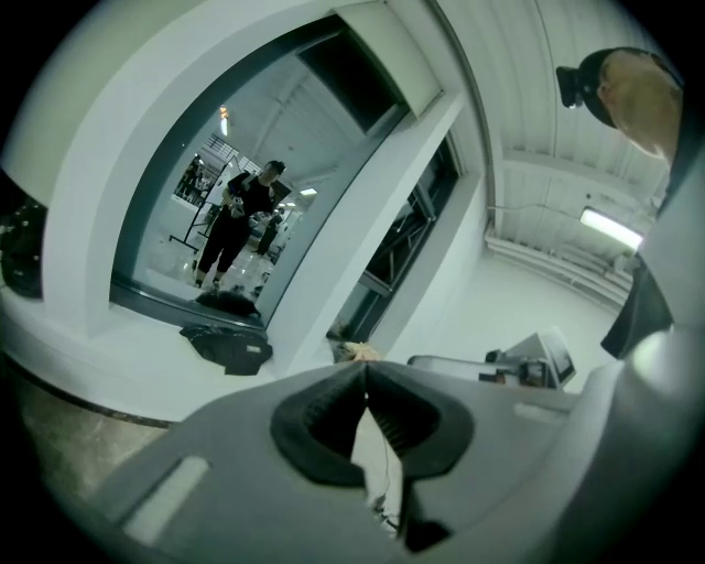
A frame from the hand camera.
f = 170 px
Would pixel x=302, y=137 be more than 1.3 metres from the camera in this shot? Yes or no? Yes.
